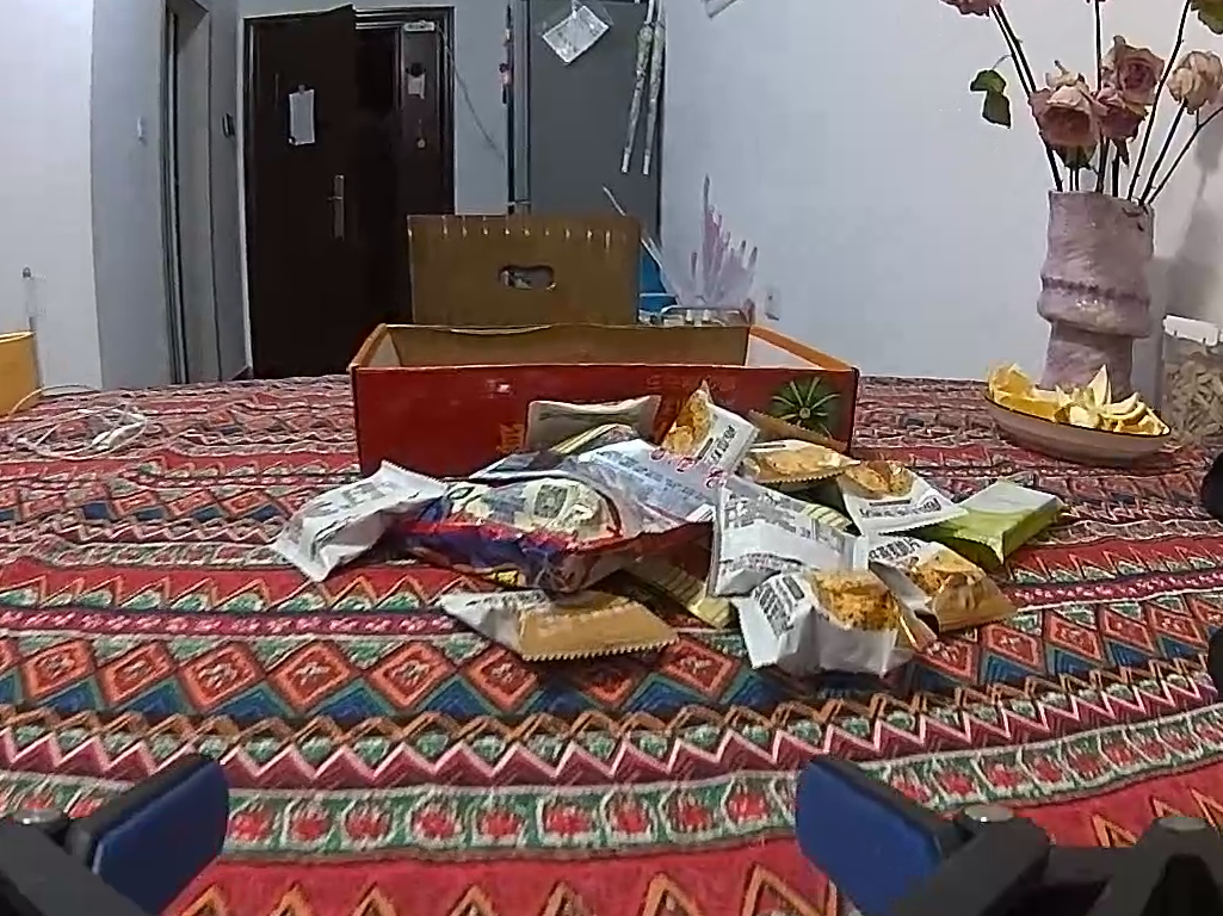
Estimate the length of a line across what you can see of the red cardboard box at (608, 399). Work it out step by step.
True size ~ 32.2 cm
Edges: (353, 401), (855, 398)
Size in the image = sqrt((855 - 353)**2 + (401 - 398)**2) = 502 px
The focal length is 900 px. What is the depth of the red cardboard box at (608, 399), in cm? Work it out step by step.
Depth = focal length * true size / size in the image = 900 * 32.2 / 502 = 57.7 cm
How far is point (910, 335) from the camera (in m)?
1.45
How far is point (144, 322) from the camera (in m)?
3.21
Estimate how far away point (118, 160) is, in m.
2.76
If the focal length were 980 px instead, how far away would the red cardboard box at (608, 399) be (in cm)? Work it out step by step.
Depth = focal length * true size / size in the image = 980 * 32.2 / 502 = 62.9 cm
